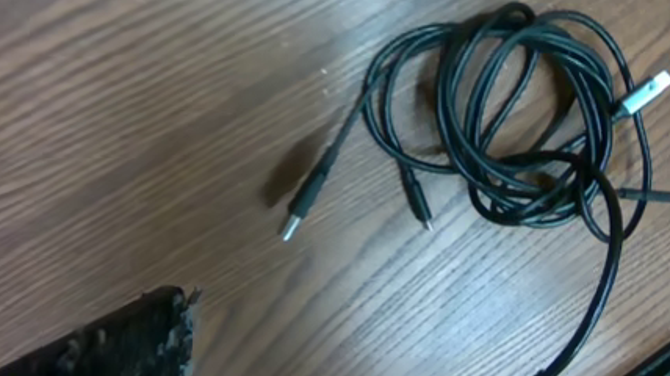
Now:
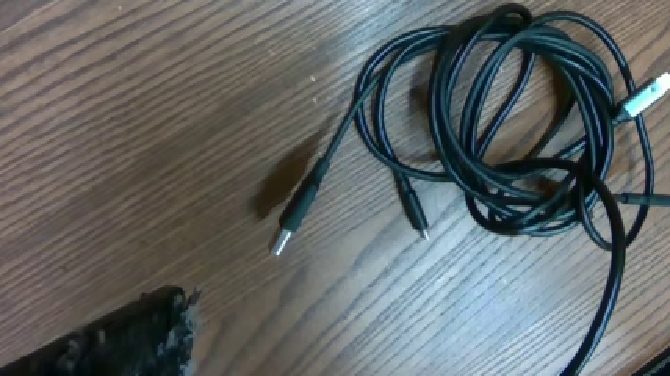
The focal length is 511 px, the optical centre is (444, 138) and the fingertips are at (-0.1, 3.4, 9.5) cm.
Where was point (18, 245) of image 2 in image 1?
[35, 226]
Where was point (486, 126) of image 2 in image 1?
[489, 121]
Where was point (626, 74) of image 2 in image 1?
[626, 74]
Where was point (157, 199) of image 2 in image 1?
[170, 185]
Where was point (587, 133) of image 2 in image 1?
[587, 129]
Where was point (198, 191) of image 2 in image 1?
[209, 178]
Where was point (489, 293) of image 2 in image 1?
[489, 286]
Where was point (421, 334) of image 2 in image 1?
[423, 325]
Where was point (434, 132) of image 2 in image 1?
[440, 124]
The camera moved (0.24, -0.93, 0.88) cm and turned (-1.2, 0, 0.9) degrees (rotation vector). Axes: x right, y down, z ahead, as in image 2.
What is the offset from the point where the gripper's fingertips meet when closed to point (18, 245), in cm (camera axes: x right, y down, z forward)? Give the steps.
Same point in image 1: (35, 226)
Lens distortion: small
Without the rotation = (35, 226) rotated by (1.2, 0, -0.9) degrees = (38, 221)
Shift in y = 221 - 245 = -24 px
Pixels from centre = 221 - 138 = 83 px
Depth = (focal length * move down - pixels from centre * move ahead) / shift = (511 * (-0.93) - 83 * 0.88) / (-24) = (-475.23 - 73.04) / (-24) = -548.27 / (-24) = 22.8 cm
Right of the camera ≈ -19.3 cm
Down from the camera ≈ 4.8 cm
Offset = (right, down, depth) - fingertips = (-19.3, 4.8, 22.8) - (-0.1, 3.4, 9.5) = (-19.2, 1.4, 13.3) cm
Between the fingers? no
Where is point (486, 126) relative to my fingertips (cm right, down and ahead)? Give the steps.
Same point in image 1: (489, 121)
Lens distortion: small
Without the rotation = (489, 121) rotated by (1.2, 0, -0.9) degrees = (489, 110)
Shift in y = 110 - 126 = -16 px
Pixels from centre = 110 - 138 = -28 px
Depth = (focal length * move down - pixels from centre * move ahead) / shift = (511 * (-0.93) - (-28) * 0.88) / (-16) = (-475.23 - (-24.64)) / (-16) = -450.59 / (-16) = 28.2 cm
Right of the camera = (x - centre x) * depth / focal length = (486 - 444) * 28.2 / 511 = 2.3 cm
Down from the camera = (y - centre y) * depth / focal length = (126 - 138) * 28.2 / 511 = -0.7 cm
Offset = (right, down, depth) - fingertips = (2.3, -0.7, 28.2) - (-0.1, 3.4, 9.5) = (2.4, -4.1, 18.7) cm
Between the fingers? no
